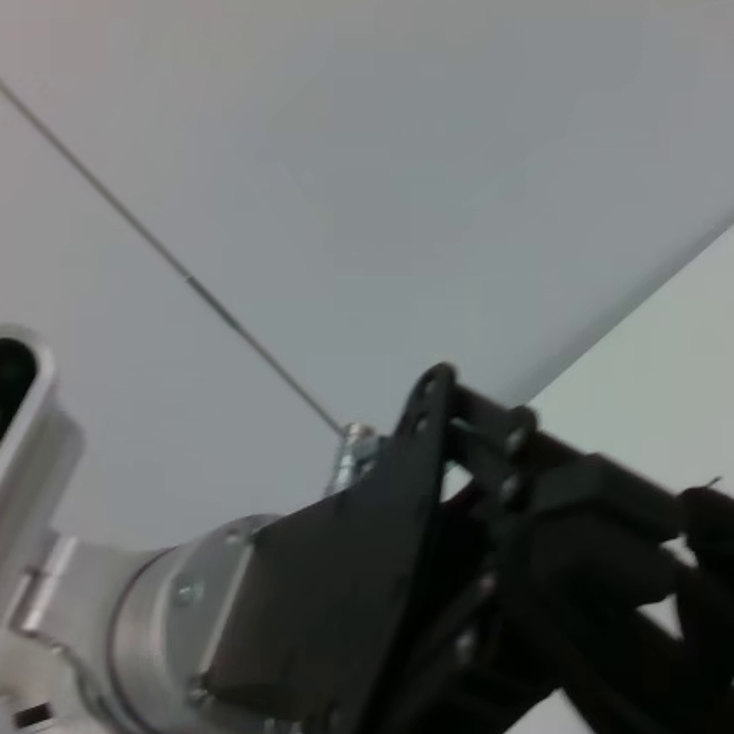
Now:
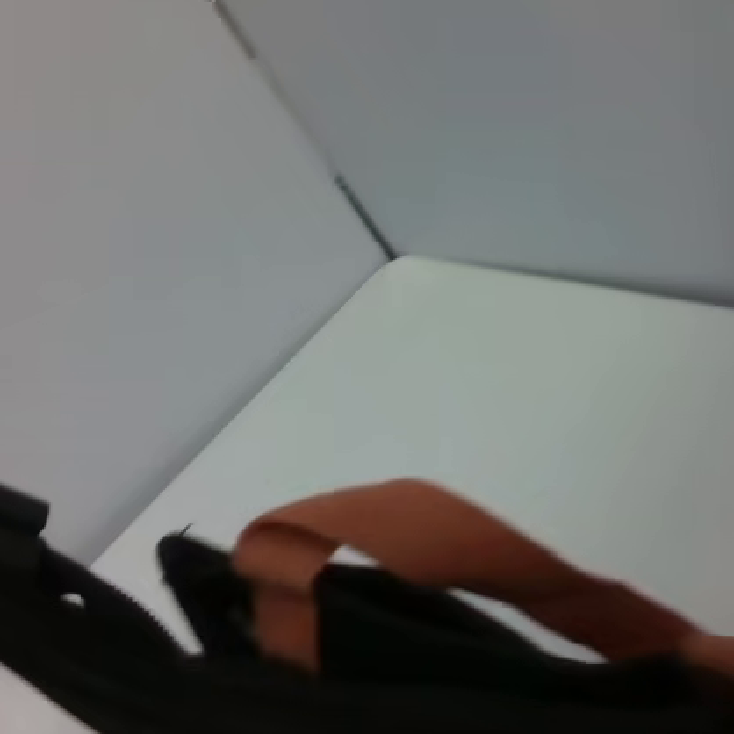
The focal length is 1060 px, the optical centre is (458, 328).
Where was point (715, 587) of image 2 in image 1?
out of view
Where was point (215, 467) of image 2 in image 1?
[634, 335]
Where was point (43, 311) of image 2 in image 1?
[479, 158]
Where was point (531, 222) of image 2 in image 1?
out of view
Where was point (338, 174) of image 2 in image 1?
out of view
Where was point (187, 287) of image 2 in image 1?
[621, 140]
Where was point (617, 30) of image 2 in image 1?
out of view
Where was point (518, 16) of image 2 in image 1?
out of view
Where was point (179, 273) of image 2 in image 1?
[616, 124]
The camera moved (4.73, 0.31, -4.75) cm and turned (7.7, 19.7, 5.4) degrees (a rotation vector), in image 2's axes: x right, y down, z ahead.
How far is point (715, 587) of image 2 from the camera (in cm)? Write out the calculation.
Match in image 1: out of view, so can't triangulate
Estimated depth ~ 44.4 cm
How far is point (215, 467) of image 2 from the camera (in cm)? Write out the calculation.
Match in image 1: (634, 335)
Lens distortion: small
Without the rotation = (634, 335) rotated by (-7.7, -19.7, -5.4) degrees = (273, 480)
Shift in x = 273 - 215 = 58 px
Pixels from centre = 273 - 458 = -185 px
Depth = (focal length * move right - pixels from centre * move ahead) / shift = (1060 * 4.73 - (-185) * (-4.75)) / 58 = (5013.8 - 878.75) / 58 = 4135.05 / 58 = 71.3 cm
